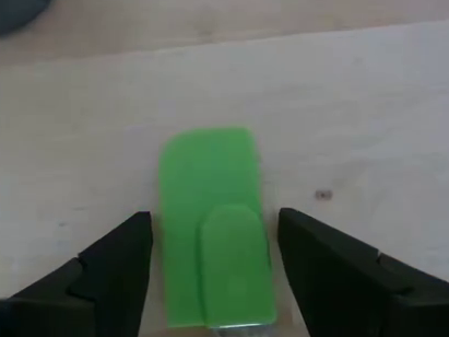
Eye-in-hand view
Say the depth of the green-headed spatula at 211,232. In centimetres, please. Leave out the unit.
Answer:
10.2
